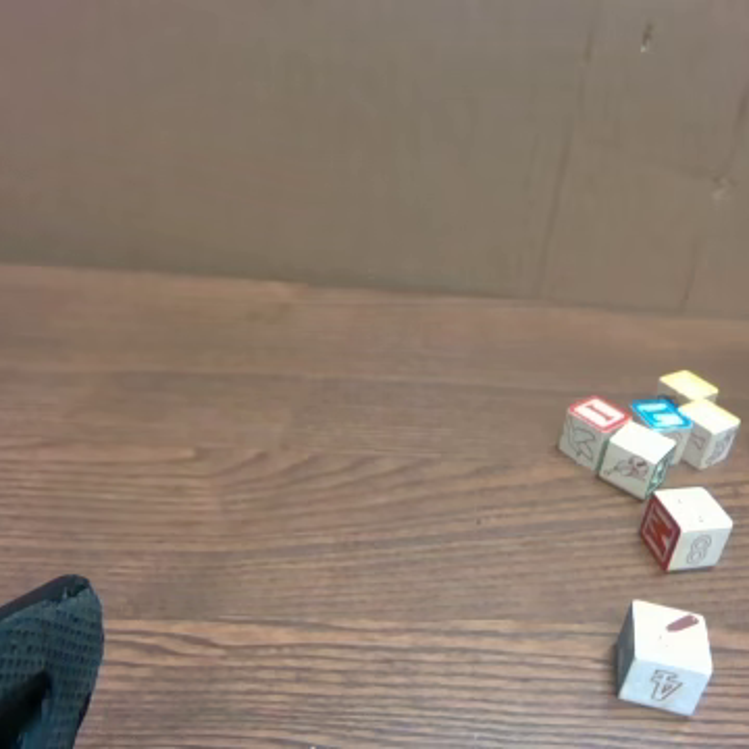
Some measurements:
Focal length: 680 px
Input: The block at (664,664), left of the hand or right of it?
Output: right
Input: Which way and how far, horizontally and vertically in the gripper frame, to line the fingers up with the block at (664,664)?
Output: 8.7 cm right, 14.5 cm down
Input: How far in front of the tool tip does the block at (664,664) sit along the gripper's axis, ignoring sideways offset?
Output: 11.6 cm
